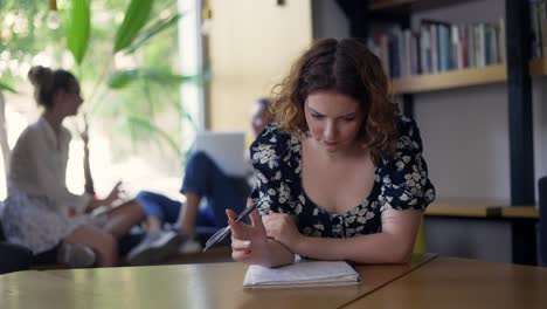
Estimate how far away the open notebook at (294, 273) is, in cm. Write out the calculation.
Edge pixels: (244, 276), (358, 273)
True size ≈ 21.4 cm
Apparent size = sqrt((358 - 244)^2 + (276 - 273)^2) = 114 px
Focal length ≈ 700 px
Depth = focal length * true size / apparent size = 700 * 21.4 / 114 = 131.4 cm
